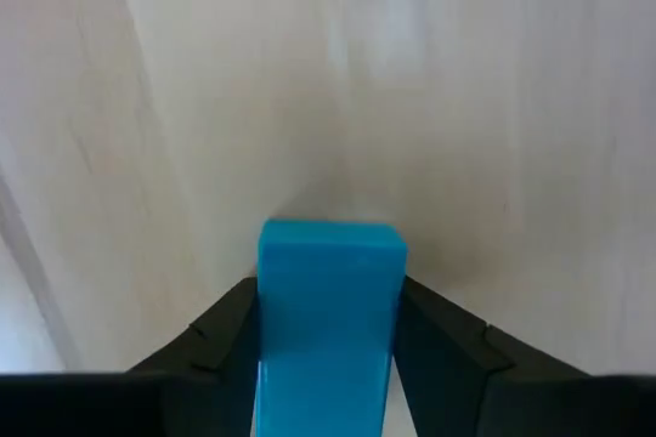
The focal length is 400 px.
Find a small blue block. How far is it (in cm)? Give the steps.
Pixel: (331, 265)
Edges: (261, 328), (392, 329)
Size in the image = √((392 − 261)² + (329 − 328)²) = 131 px
Physical size ≈ 3.0 cm
Distance = focal length × physical size / size in the image = 400 × 3.0 / 131 = 9.2 cm
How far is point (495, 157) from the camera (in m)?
0.094
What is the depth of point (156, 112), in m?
0.089
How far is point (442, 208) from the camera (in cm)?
9.8
